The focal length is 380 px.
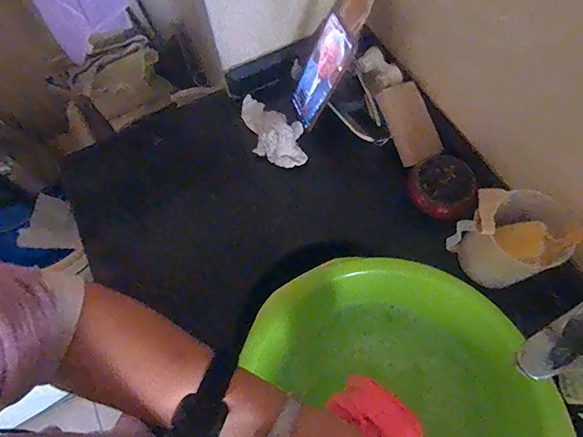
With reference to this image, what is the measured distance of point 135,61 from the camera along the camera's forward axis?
802 millimetres

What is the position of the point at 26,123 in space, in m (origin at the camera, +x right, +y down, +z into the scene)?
(-0.535, -0.192, 0.780)

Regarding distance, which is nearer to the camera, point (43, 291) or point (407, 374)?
point (43, 291)

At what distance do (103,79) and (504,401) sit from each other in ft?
2.893

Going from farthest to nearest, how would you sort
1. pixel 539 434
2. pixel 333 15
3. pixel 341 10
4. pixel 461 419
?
pixel 341 10
pixel 333 15
pixel 461 419
pixel 539 434

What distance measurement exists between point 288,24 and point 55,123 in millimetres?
537

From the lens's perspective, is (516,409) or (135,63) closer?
(516,409)

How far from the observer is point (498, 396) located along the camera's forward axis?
1.540 ft

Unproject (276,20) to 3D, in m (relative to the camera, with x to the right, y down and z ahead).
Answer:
(-0.023, -0.305, 0.596)

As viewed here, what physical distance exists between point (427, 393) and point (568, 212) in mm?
290

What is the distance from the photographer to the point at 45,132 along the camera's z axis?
81.0 centimetres

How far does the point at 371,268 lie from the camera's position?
504 mm

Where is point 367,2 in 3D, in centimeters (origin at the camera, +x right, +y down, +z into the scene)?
(11.0, -31.2, 55.9)

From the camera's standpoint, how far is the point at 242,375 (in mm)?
313

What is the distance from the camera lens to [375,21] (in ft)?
1.849

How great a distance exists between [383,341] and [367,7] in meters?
0.488

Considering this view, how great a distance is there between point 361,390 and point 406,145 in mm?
356

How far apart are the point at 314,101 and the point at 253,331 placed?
0.342 metres

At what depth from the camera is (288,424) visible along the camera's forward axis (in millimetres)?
293

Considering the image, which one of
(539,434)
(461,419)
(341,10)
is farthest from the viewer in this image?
(341,10)

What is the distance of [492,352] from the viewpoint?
493 mm

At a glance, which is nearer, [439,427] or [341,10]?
[439,427]

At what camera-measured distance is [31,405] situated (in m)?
0.261
